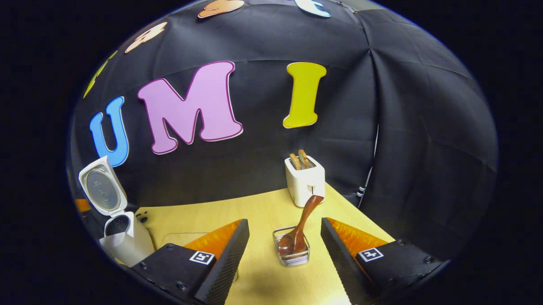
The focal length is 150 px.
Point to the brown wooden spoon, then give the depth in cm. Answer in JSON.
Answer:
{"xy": [306, 214], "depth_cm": 29.1}

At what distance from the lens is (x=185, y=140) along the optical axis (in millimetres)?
437

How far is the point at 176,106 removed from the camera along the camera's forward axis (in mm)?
373

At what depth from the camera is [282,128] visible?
0.548 meters

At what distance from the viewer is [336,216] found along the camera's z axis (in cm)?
41.6

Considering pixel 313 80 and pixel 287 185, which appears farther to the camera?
pixel 287 185

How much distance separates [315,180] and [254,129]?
0.963 ft

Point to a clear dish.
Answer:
(176, 239)

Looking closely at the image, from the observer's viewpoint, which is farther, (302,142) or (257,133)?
(302,142)

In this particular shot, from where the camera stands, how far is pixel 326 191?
0.575 meters

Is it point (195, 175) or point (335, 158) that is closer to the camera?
point (195, 175)

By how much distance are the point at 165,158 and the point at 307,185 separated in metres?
0.532

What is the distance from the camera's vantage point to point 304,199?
0.489 meters

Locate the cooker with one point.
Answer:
(122, 234)

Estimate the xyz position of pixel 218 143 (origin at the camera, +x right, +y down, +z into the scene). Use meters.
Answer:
(-0.188, -0.038, 0.491)

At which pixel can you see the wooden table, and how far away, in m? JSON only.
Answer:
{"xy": [260, 209], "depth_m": 0.534}

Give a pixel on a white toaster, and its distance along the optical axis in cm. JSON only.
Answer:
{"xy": [305, 185], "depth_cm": 47.1}

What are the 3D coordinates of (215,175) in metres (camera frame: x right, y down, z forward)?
(-0.227, 0.103, 0.555)

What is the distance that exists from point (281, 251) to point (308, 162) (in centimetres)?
38.0

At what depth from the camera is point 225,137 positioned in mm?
478

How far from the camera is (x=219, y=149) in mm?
506

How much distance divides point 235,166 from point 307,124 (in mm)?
350

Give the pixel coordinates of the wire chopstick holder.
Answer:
(291, 258)
